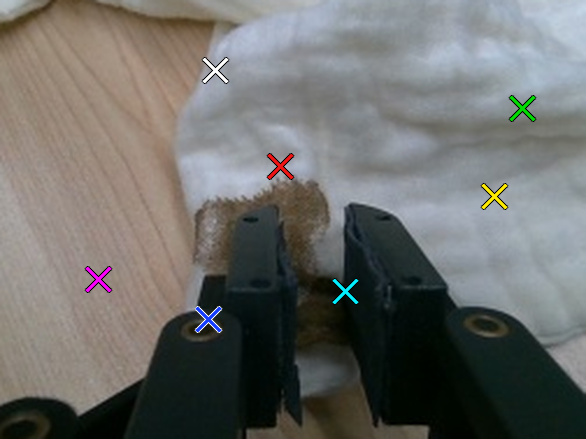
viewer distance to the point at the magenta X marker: 11.8 centimeters
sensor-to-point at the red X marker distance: 10.7 centimeters
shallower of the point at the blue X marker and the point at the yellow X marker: the point at the blue X marker
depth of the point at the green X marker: 12.0 centimeters
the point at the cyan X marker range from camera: 9.2 centimeters
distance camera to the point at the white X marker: 10.8 centimeters
